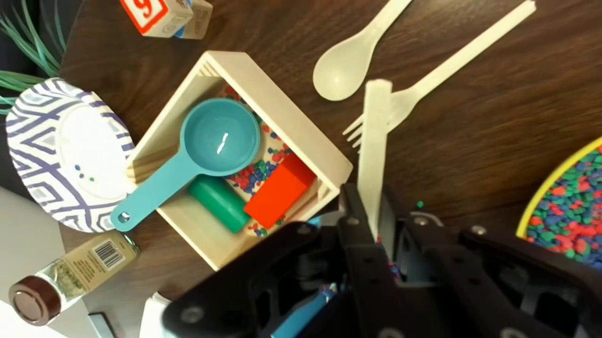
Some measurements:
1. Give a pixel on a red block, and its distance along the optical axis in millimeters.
(280, 190), 273 millimetres
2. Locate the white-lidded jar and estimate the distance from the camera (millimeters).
Can't see any white-lidded jar.
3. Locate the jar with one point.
(84, 272)
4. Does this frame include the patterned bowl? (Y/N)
Y.
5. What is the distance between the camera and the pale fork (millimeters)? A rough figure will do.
246
